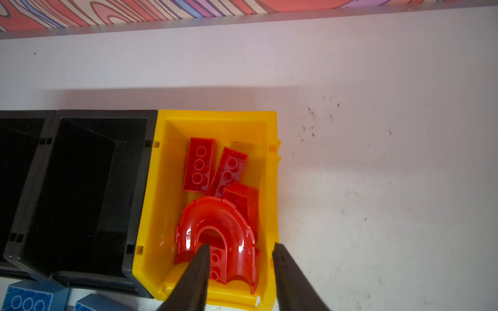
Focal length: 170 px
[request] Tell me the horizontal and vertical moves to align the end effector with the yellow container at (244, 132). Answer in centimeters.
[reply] right 0.8cm, up 2.2cm
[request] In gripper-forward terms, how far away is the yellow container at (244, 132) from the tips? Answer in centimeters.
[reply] approx. 11.9cm
